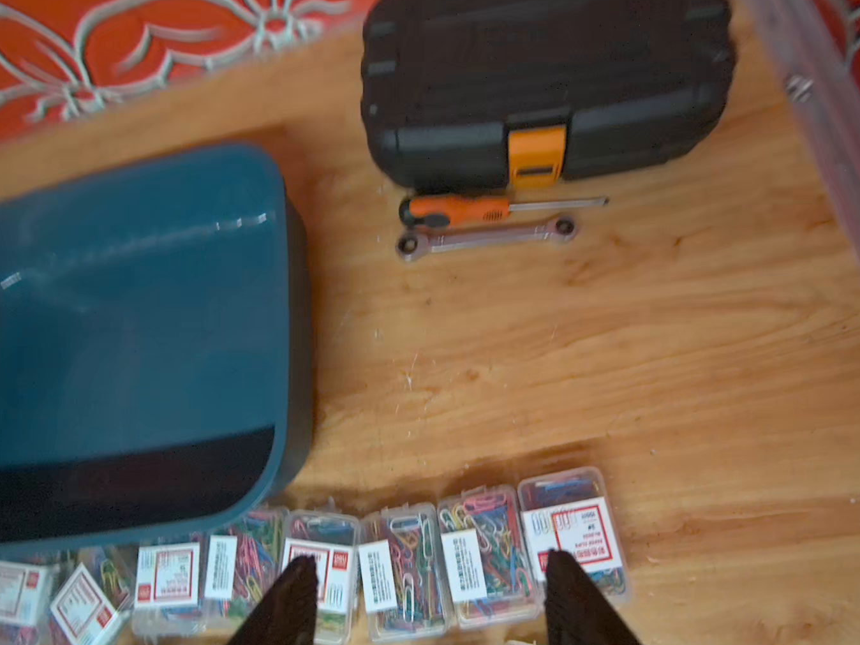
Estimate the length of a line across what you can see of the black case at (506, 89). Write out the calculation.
Physical size ≈ 23.9 cm
Edges: (362, 120), (732, 41)
Apparent size = √((732 − 362)² + (120 − 41)²) = 378 px
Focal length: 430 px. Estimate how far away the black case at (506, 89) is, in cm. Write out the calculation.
Depth = focal length × physical size ÷ apparent size = 430 × 23.9 ÷ 378 = 27.2 cm
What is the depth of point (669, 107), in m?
0.264
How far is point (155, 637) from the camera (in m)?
0.305
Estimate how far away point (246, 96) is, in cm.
42.1
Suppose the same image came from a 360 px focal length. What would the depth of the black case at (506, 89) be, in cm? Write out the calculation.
Depth = focal length × physical size ÷ apparent size = 360 × 23.9 ÷ 378 = 22.8 cm
